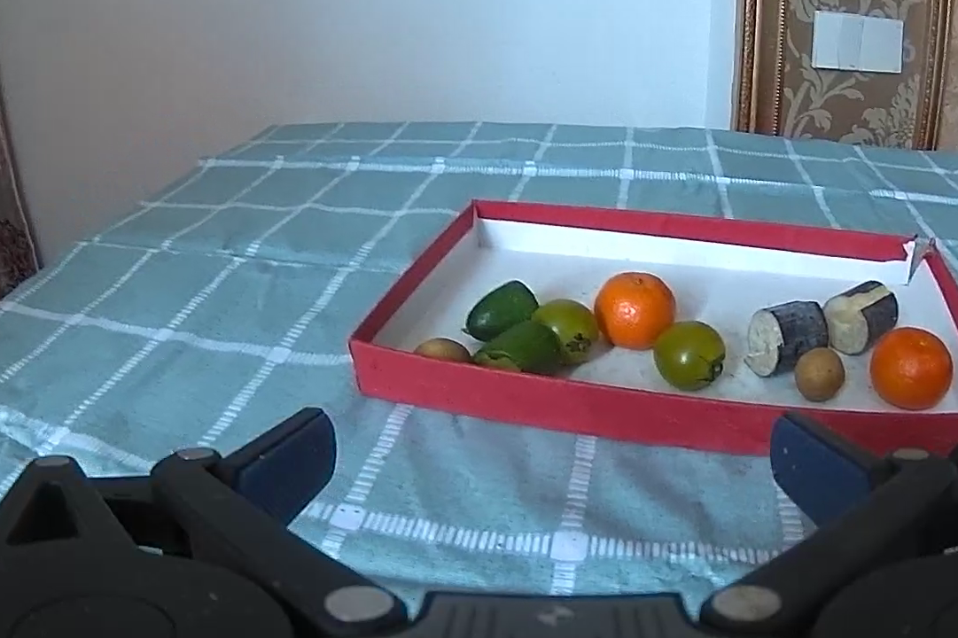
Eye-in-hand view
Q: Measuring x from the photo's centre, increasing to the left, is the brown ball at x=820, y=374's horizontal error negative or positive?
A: negative
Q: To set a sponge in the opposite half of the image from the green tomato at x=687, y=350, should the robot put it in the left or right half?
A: left
